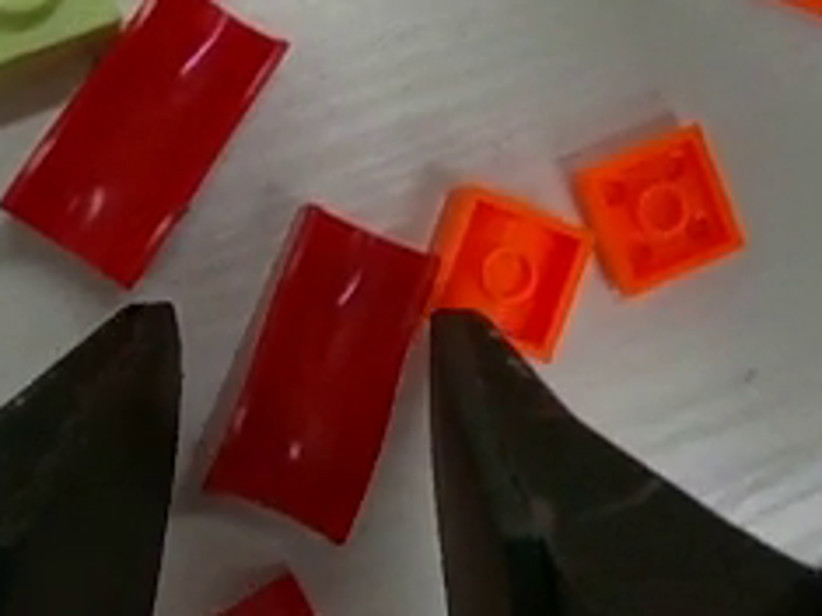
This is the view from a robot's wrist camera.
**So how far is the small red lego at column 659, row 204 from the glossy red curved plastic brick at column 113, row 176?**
6.5 cm.

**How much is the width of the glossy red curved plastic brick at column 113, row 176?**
1.5 cm.

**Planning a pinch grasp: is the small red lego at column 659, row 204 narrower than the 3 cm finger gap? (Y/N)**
Y.

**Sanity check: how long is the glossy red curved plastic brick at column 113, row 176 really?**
3.1 cm.

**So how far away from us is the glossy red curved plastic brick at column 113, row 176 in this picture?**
14.1 cm.

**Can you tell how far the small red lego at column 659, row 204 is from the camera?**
16.3 cm.

